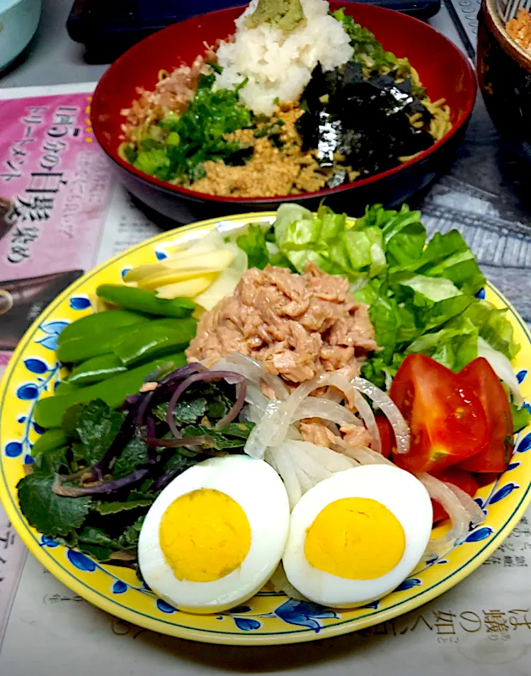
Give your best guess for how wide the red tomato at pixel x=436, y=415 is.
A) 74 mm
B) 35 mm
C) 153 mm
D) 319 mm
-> B) 35 mm
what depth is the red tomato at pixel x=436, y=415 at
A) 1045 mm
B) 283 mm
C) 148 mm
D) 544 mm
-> B) 283 mm
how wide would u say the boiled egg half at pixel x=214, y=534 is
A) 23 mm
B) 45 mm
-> B) 45 mm
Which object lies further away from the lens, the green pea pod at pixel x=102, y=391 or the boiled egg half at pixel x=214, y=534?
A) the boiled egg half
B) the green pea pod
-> B) the green pea pod
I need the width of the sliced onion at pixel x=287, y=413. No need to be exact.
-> 7 mm
